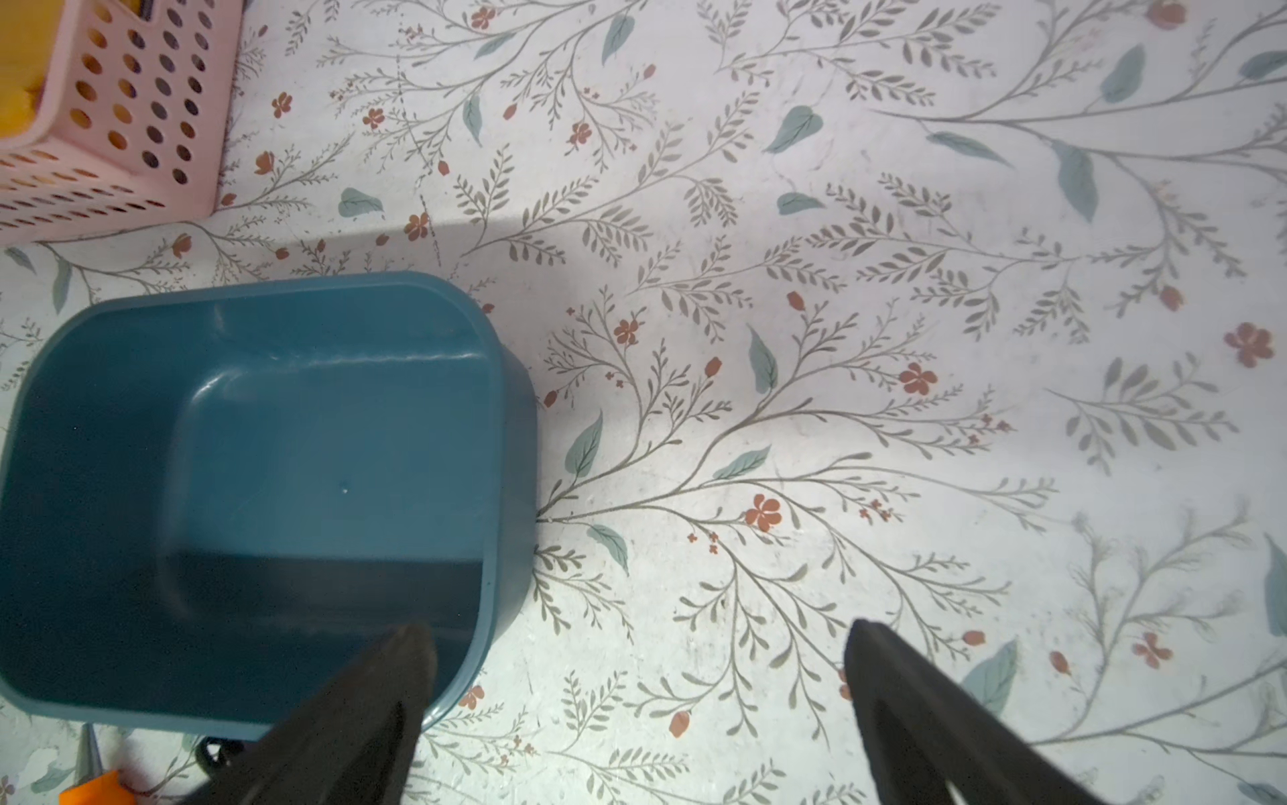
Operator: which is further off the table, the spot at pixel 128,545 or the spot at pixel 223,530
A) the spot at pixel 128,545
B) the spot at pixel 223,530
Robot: A
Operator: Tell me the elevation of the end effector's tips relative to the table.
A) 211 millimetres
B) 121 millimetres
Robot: B
